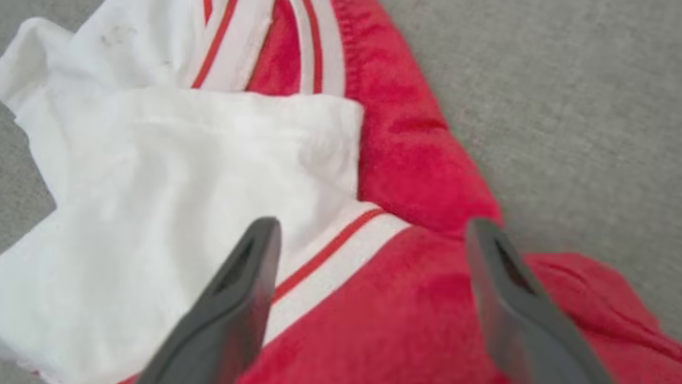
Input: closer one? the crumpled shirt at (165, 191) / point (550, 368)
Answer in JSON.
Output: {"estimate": "point (550, 368)"}
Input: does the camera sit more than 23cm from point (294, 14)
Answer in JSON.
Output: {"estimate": false}
